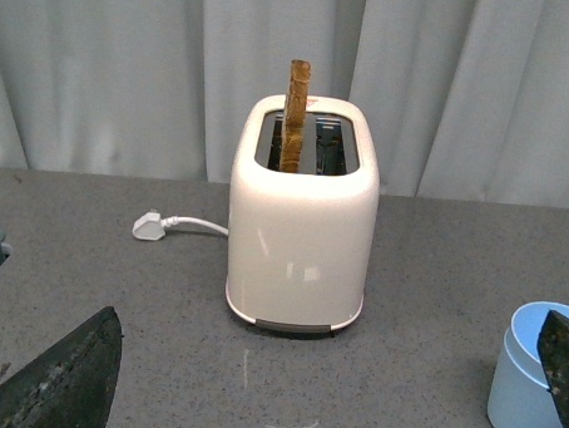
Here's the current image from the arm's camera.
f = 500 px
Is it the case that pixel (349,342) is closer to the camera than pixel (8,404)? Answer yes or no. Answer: No
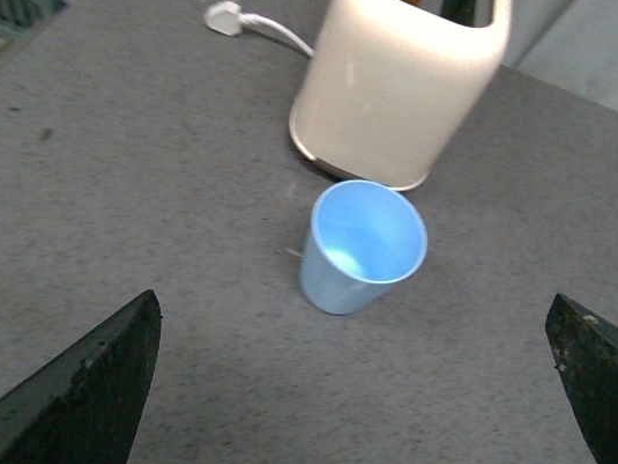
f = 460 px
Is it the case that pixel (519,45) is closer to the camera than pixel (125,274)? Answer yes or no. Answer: No
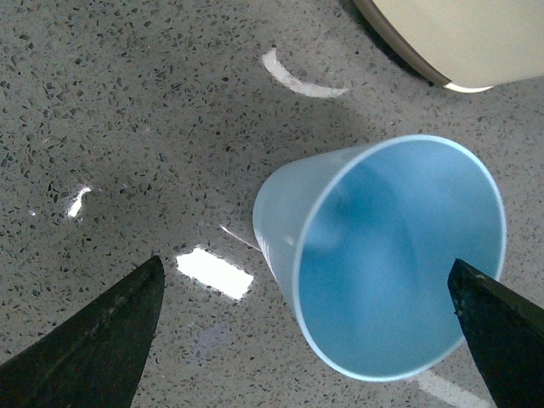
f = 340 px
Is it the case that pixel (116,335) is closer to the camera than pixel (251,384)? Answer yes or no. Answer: Yes
